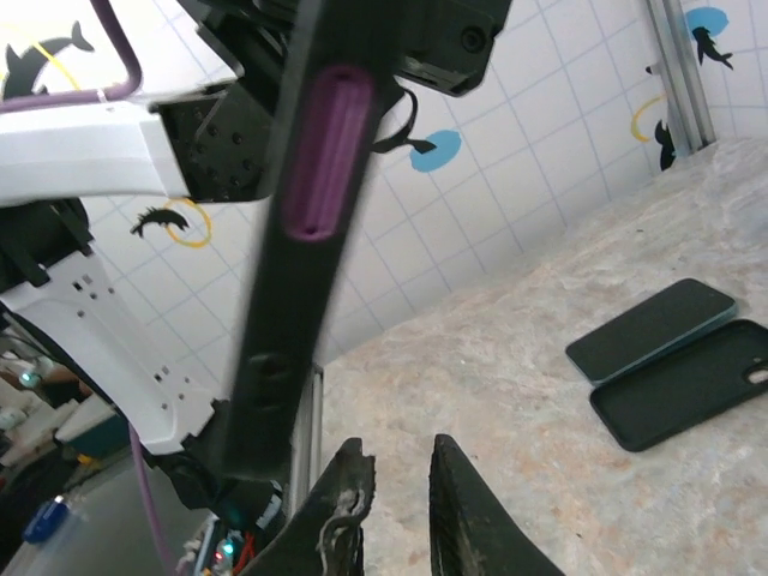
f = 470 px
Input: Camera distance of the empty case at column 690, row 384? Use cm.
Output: ~37.6 centimeters
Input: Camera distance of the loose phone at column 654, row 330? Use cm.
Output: ~43.6 centimeters
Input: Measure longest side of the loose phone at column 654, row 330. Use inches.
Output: ~5.7 inches
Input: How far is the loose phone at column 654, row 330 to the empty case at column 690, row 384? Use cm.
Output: ~7.2 centimeters
